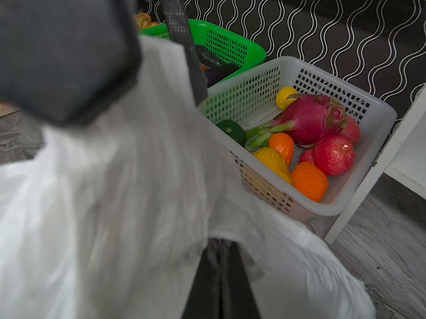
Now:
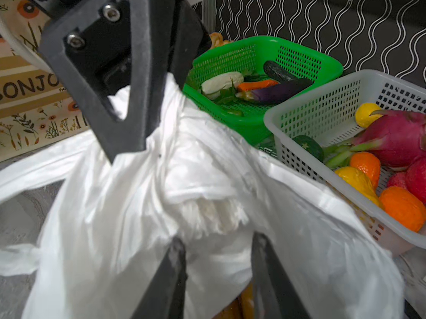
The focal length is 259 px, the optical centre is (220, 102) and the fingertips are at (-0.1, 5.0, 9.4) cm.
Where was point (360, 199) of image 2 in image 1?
[274, 179]
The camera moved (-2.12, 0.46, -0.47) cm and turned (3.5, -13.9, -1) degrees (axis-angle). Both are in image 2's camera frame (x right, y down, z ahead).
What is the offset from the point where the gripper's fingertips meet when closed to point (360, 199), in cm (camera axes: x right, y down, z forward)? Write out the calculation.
Same point in image 1: (274, 179)
Lens distortion: small, but non-square pixels can throw off triangulation
Depth ≈ 29.5 cm
Right of the camera ≈ 16.1 cm
Down from the camera ≈ 10.5 cm
From the fingertips = (right, down, depth) − fingertips = (16.1, 10.5, 29.5) − (-0.1, 5.0, 9.4) = (16.2, 5.5, 20.1) cm
Would the fingertips close on that exact spot? no
